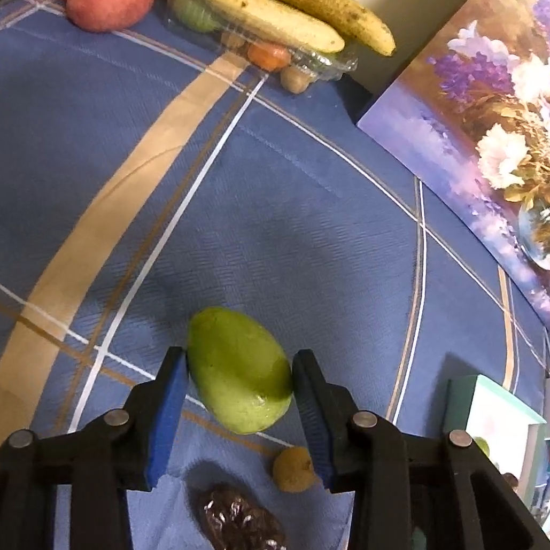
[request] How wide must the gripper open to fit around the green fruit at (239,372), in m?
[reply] 0.034 m.
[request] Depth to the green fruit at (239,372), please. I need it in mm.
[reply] 106 mm.
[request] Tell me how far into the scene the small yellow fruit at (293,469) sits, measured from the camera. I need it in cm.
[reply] 14.5 cm.
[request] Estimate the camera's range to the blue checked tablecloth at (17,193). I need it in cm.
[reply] 14.8 cm.
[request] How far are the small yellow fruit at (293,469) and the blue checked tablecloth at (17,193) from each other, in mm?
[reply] 209 mm.
